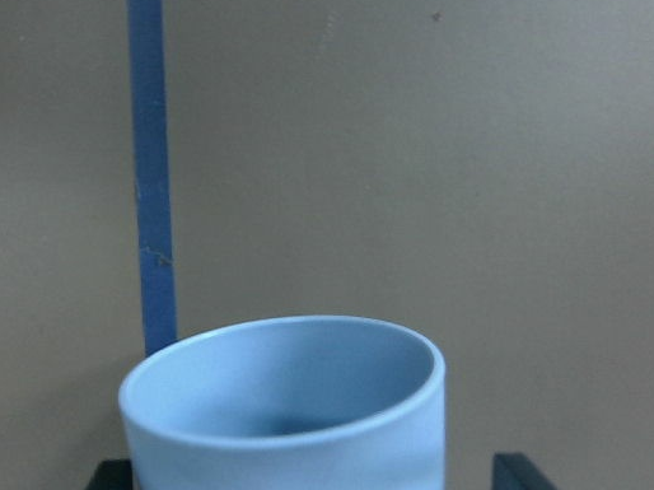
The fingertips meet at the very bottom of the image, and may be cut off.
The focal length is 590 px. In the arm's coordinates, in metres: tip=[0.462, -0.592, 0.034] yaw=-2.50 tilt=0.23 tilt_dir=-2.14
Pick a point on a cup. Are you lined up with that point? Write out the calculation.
Cup: pixel (288, 460)
Where the gripper would land: (308, 470)
Gap right in the image ≈ -0.015 m
Gap up in the image ≈ 0.019 m
Image right, in the arm's axes = (cos(yaw), sin(yaw)) = (cos(-2.50), sin(-2.50)) = (-0.801, -0.598)
Image up, in the arm's axes = (-sin(yaw), cos(yaw)) = (0.598, -0.801)
Move = gap right × image right + gap up × image up = -0.015 × (-0.801, -0.598) + 0.019 × (0.598, -0.801) = (0.023, -0.006) m
Goal = tip + move = (0.462, -0.592) + (0.023, -0.006) = (0.485, -0.598) m
Length of the move = √(0.023² + (-0.006)²) = 0.024 m
Lined up (within 0.02 m)? 0.024 ≥ 0.02, so no
